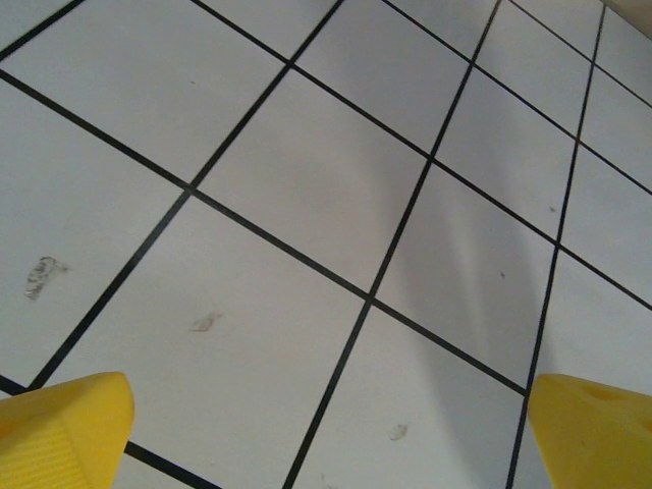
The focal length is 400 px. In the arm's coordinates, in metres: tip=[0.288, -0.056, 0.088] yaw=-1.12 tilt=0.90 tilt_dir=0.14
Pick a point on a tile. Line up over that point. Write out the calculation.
Tile: at (129, 65)
Spot straight below the gripper: (255, 399)
Offset right in the picture ≈ -0.074 m
Offset up in the picture ≈ 0.152 m
Picture right, in the arm's axes = (cos(yaw), sin(yaw)) = (cos(-1.12), sin(-1.12)) = (0.436, -0.900)
Picture up, in the arm's axes = (-sin(yaw), cos(yaw)) = (0.900, 0.436)
Move = offset right · picture right + offset up · picture up = -0.074 · (0.436, -0.900) + 0.152 · (0.900, 0.436) = (0.105, 0.133) m
Goal = tip + move = (0.288, -0.056) + (0.105, 0.133) = (0.393, 0.077) m
Distance to move = √(0.105² + 0.133²) = 0.169 m
Lined up before moving (within 0.02 m)? 0.169 ≥ 0.02, so no
